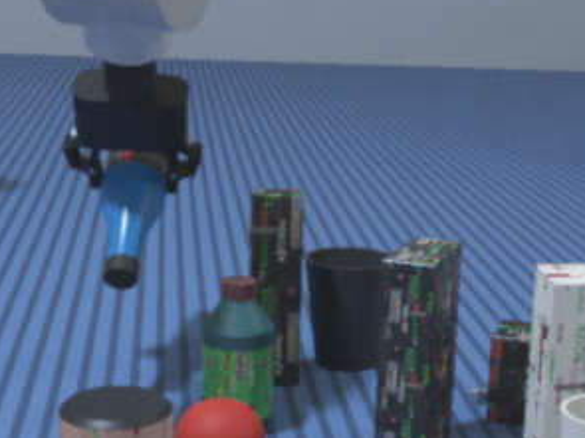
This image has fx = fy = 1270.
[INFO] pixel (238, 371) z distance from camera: 1.06 m
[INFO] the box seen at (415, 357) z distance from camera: 0.98 m
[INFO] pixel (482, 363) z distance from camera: 1.28 m
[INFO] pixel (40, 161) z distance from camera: 2.31 m
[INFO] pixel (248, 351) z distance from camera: 1.06 m
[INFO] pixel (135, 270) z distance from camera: 1.13 m
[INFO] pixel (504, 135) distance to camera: 2.81 m
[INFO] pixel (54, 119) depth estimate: 2.80 m
